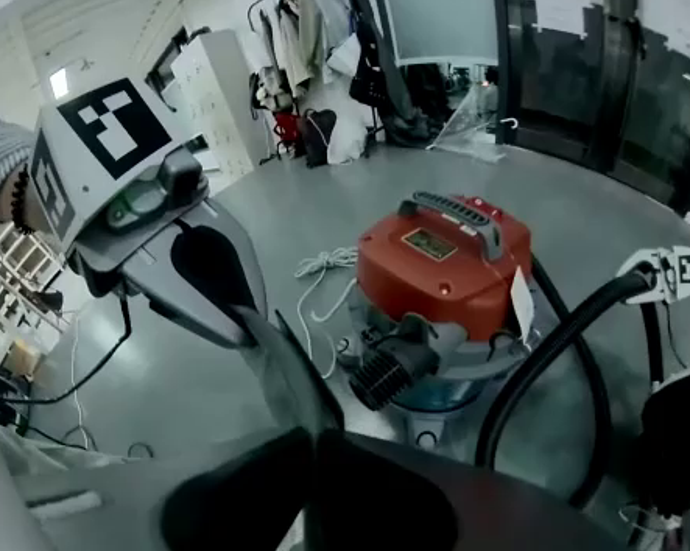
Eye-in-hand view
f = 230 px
depth of the spot at pixel (483, 308)
(Unit: centimetres)
Answer: 23.5
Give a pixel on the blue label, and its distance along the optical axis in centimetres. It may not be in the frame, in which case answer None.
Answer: None
Of the spot at pixel (240, 189) and the red vacuum cleaner @ (440, 282), which has the smaller depth? It may not be in the frame, in which case answer None.
Answer: red vacuum cleaner @ (440, 282)
